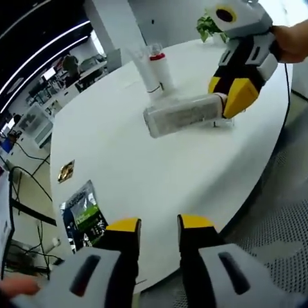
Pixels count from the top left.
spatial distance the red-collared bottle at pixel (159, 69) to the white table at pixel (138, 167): 27.4 cm.
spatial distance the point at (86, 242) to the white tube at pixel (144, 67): 42.3 cm.
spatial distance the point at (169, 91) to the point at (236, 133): 24.8 cm.
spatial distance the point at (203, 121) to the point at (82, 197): 27.5 cm.
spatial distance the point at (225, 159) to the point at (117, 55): 219.1 cm.
